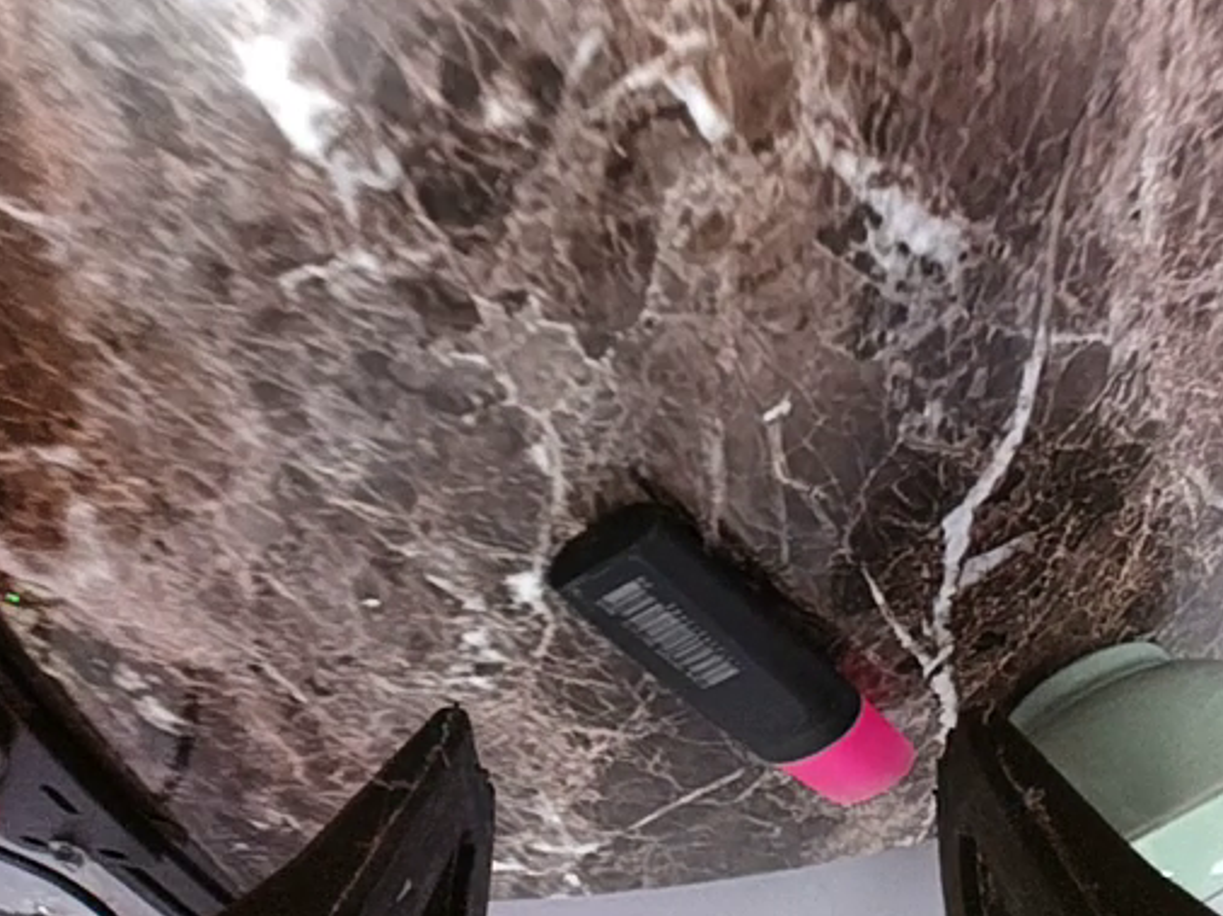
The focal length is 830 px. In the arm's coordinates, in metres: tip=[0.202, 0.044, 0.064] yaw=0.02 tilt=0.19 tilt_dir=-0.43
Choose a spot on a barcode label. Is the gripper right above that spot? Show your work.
Barcode label: pixel (663, 627)
Going straight down, the gripper lands at: (666, 520)
Error right in the image ~ -0.002 m
Error up in the image ~ -0.020 m
Image right, in the arm's axes = (cos(yaw), sin(yaw)) = (cos(0.02), sin(0.02)) = (1.000, 0.020)
Image up, in the arm's axes = (-sin(yaw), cos(yaw)) = (-0.020, 1.000)
Move = error right * image right + error up * image up = -0.002 * (1.000, 0.020) + (-0.020) * (-0.020, 1.000) = (-0.002, -0.020) m
Target = tip + move = (0.202, 0.044) + (-0.002, -0.020) = (0.200, 0.024) m
Length of the move = sqrt((-0.002)**2 + (-0.020)**2) = 0.02010 m
Lined up (within 0.02 m)? 0.02010 >= 0.02, so no
